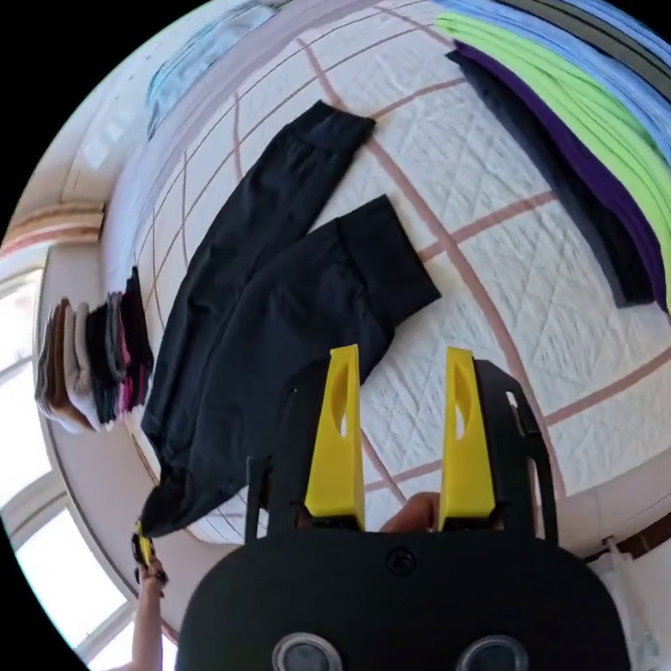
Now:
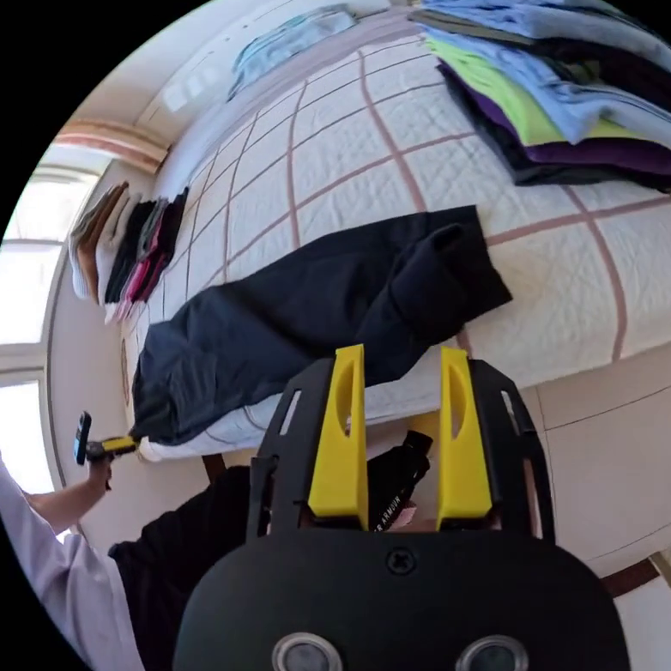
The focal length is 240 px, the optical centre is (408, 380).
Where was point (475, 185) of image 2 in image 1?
[578, 313]
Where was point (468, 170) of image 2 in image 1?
[565, 281]
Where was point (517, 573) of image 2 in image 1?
on the gripper
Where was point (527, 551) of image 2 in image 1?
on the gripper
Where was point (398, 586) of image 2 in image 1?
on the gripper
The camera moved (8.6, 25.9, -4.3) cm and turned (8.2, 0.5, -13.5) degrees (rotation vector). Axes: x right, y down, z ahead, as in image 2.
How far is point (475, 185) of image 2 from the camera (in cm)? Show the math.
In image 1: (578, 313)
Lens distortion: too large to triangulate
Depth ≈ 24.8 cm
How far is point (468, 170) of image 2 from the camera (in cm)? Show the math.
In image 1: (565, 281)
Lens distortion: too large to triangulate
Depth ≈ 24.9 cm
